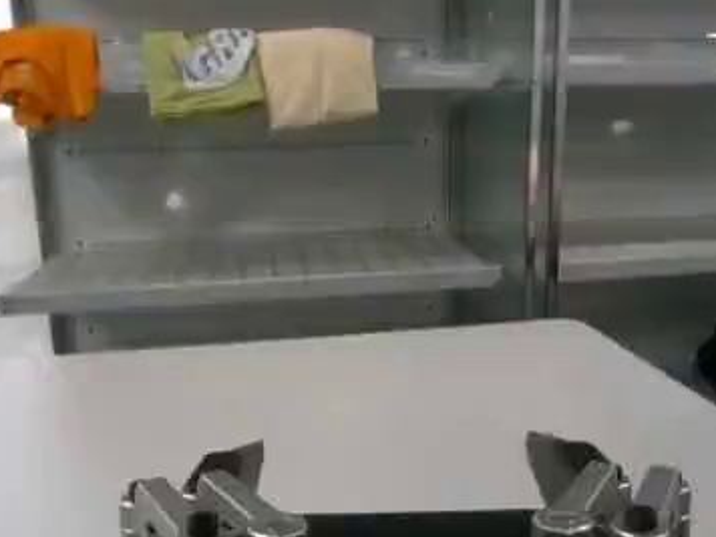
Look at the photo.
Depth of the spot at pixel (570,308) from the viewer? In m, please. 1.61 m
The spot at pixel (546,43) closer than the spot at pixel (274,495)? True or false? false
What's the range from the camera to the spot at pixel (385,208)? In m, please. 1.58 m
